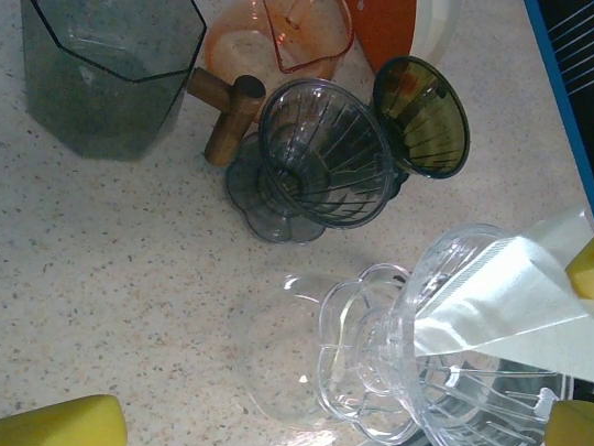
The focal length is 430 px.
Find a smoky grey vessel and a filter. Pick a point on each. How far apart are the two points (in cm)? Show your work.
Smoky grey vessel: pixel (102, 72), depth ≈ 20.2 cm
Filter: pixel (515, 308), depth ≈ 15.6 cm
Difference across the image ≈ 20.6 cm
Depth difference = 20.2 - 15.6 = 4.6 cm
Distance = √(difference across the image² + depth difference²) = √(20.6² + 4.6²) = 21.1 cm
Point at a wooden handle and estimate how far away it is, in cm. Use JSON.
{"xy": [223, 111], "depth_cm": 26.3}
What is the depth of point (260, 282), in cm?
32.9
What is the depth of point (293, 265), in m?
0.348
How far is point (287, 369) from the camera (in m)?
0.328
